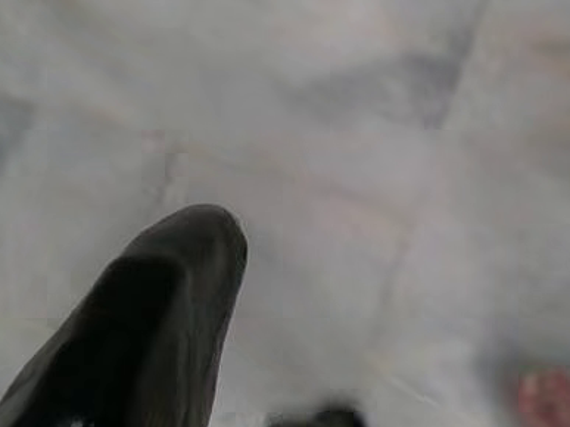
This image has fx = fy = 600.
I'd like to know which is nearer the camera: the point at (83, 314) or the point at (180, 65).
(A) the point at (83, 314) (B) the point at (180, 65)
(A)
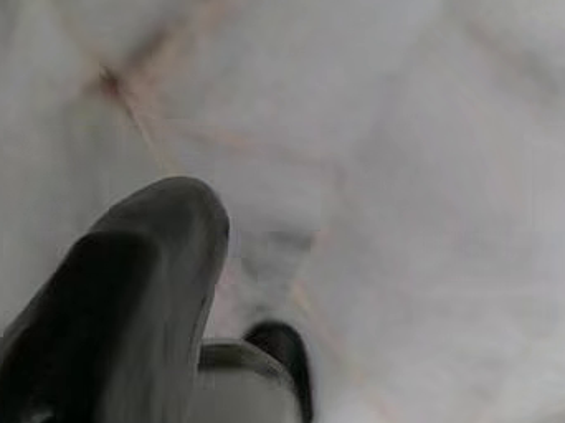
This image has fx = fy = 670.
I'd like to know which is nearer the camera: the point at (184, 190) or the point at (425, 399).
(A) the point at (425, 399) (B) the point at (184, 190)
(B)
